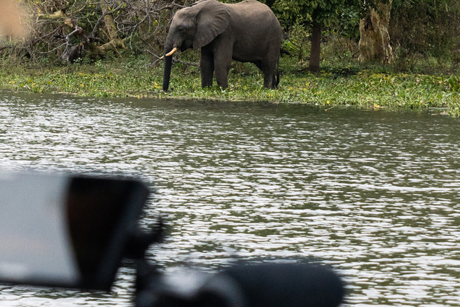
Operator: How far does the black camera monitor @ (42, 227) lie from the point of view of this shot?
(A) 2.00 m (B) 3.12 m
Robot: A
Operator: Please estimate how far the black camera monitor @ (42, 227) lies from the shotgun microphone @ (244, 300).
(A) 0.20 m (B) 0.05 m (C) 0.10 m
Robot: A
